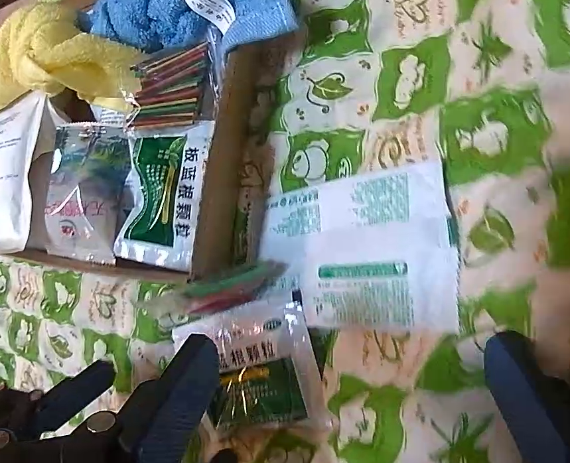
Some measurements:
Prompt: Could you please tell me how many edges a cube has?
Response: Twelve edges

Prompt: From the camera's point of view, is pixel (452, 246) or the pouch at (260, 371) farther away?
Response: The pouch at (260, 371)

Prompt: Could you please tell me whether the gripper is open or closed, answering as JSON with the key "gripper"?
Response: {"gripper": "open"}

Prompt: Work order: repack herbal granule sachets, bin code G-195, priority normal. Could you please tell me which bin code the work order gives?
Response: The work order gives bin code G-195.

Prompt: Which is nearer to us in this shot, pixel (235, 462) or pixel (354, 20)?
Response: Pixel (235, 462)

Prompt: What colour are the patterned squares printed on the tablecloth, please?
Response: Green

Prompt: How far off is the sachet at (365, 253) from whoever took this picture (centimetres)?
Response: 16.5 cm

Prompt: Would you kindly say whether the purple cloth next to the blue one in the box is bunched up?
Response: It's yellow, not purple, and bunched up.

